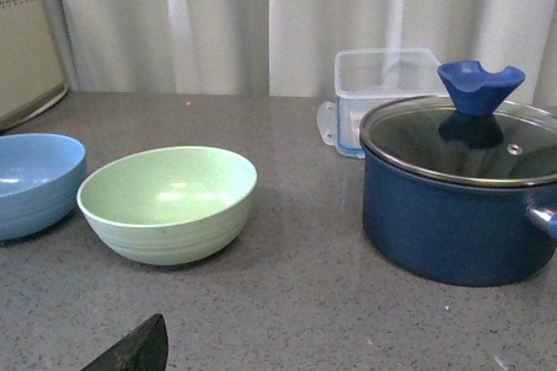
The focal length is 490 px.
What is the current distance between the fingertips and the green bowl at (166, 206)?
Approximately 14.2 in.
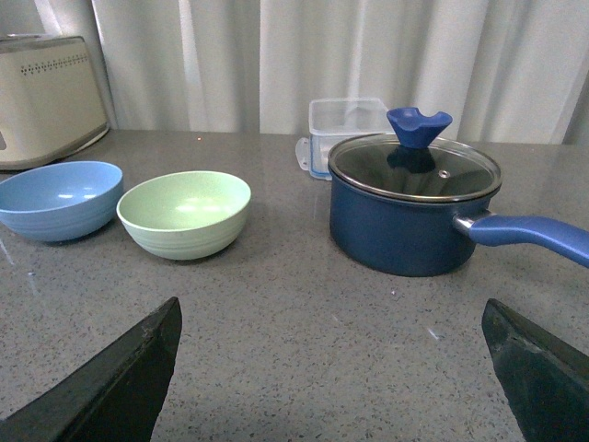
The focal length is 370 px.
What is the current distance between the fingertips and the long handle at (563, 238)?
Approximately 8.7 in.
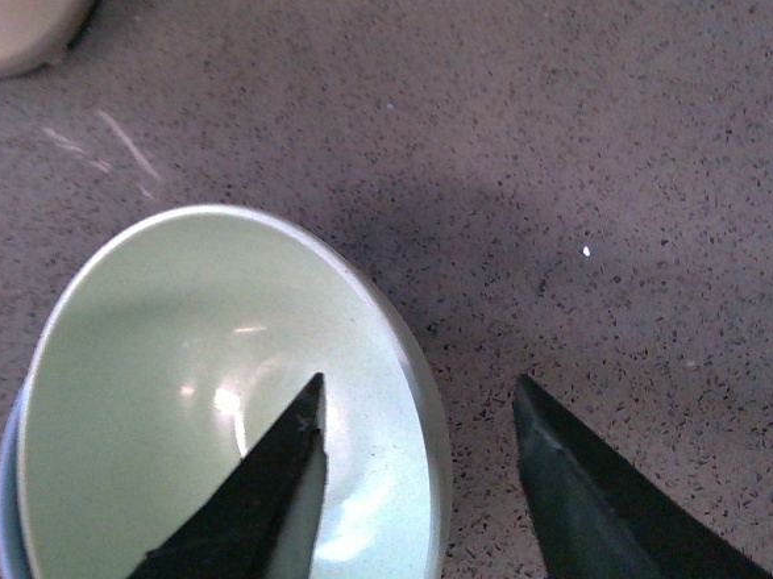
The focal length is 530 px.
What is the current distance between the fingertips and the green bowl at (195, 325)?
Approximately 4.2 in.
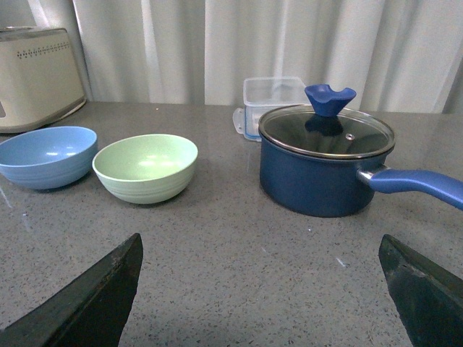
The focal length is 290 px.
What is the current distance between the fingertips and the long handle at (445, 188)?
Approximately 8.7 in.
